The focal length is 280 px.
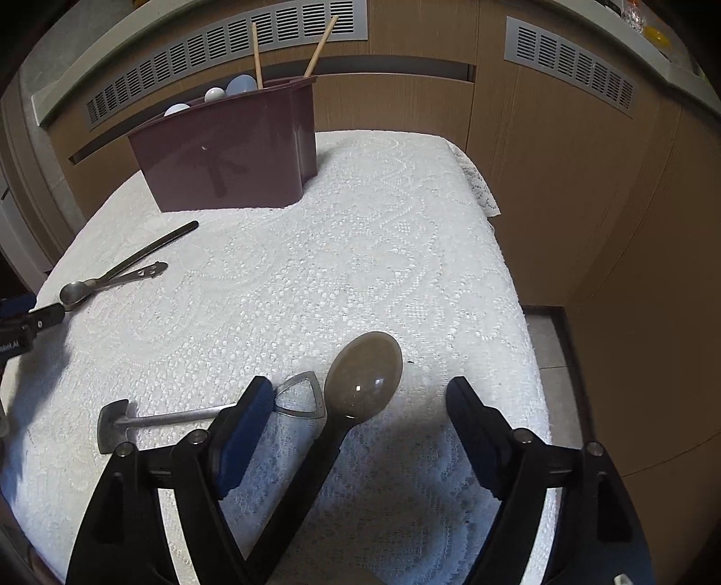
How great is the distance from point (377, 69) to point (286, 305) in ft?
1.197

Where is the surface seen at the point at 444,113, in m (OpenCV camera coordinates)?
(0.126, -0.285, 0.324)

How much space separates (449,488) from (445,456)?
0.015 m

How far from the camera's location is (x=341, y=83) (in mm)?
302

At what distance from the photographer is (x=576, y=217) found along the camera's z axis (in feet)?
1.382

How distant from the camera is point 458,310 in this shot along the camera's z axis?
0.496 ft

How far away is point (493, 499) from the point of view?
89 mm

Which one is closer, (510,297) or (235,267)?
(510,297)

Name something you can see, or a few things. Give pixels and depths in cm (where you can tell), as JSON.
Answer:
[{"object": "brown spoon", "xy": [362, 378], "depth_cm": 11.6}, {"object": "maroon utensil holder", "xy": [225, 149], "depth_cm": 17.9}, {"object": "white lace cloth", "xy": [405, 251]}, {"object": "tiled floor", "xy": [545, 341], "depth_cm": 70.7}, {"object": "small metal scoop", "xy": [171, 420], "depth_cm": 11.2}]

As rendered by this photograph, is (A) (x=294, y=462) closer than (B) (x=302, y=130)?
Yes

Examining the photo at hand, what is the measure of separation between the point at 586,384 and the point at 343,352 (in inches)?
30.64

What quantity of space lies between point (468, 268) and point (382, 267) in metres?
0.057

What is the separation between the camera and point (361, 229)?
0.648 feet

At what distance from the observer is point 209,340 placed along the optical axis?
0.468 feet

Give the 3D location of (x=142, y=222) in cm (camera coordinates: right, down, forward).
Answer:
(-24.6, -9.4, 23.4)

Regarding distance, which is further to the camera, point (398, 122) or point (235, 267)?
point (398, 122)

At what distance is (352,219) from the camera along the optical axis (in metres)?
0.206

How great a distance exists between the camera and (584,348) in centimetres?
56.1
